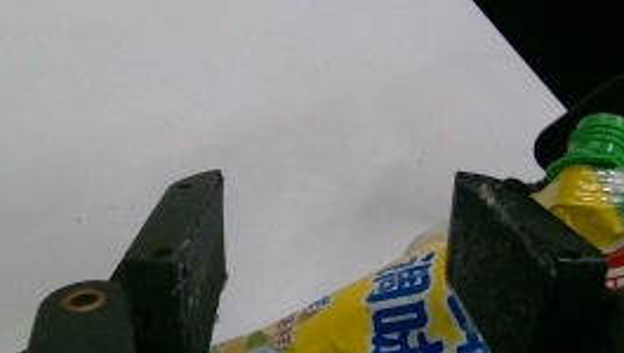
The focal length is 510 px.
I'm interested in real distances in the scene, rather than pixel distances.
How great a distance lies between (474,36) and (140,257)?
1.820 feet

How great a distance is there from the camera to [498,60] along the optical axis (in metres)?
0.566

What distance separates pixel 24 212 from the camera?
225mm

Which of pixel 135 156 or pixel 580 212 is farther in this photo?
pixel 135 156

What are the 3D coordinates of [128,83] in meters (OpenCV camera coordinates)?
(-0.107, -0.054, 0.295)

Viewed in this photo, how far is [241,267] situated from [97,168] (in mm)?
90

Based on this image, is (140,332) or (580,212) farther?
(580,212)

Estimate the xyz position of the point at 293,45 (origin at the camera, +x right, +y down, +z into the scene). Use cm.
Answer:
(-1.5, -9.9, 39.4)

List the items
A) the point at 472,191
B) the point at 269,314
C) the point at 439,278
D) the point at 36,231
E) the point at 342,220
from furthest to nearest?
the point at 342,220, the point at 269,314, the point at 36,231, the point at 439,278, the point at 472,191

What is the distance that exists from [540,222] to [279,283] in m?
0.209

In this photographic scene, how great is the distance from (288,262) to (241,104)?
0.111 m

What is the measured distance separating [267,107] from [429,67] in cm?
20.5

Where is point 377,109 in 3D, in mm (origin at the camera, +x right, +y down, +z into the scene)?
(51, -52, 409)

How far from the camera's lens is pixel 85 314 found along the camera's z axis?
0.065 m

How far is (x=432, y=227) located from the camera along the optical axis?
1.208 feet

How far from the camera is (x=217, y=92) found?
0.328 m

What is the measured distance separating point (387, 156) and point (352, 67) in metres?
0.085

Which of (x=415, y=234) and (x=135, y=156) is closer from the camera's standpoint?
(x=135, y=156)

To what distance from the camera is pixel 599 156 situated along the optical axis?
0.402 ft

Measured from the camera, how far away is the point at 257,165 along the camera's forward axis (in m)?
0.313

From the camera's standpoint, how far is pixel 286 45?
390mm

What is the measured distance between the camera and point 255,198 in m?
0.300

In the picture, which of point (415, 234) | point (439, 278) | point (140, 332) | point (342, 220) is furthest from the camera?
point (415, 234)
